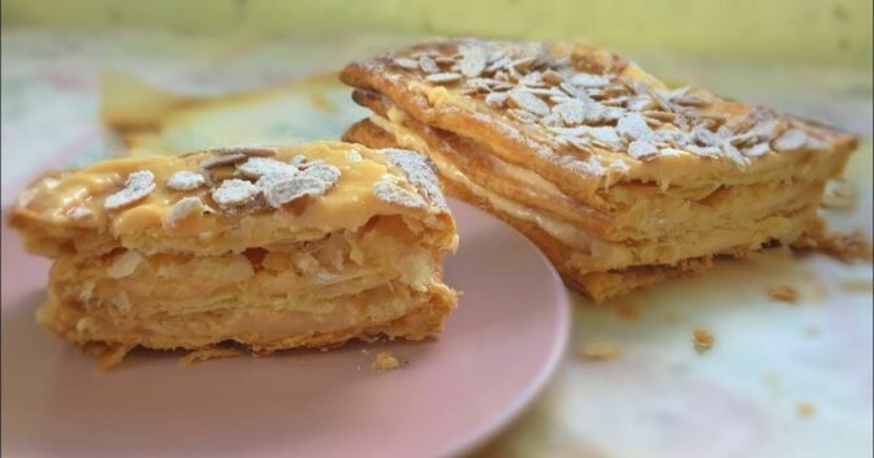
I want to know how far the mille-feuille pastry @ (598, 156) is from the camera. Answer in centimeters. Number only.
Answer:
43.6
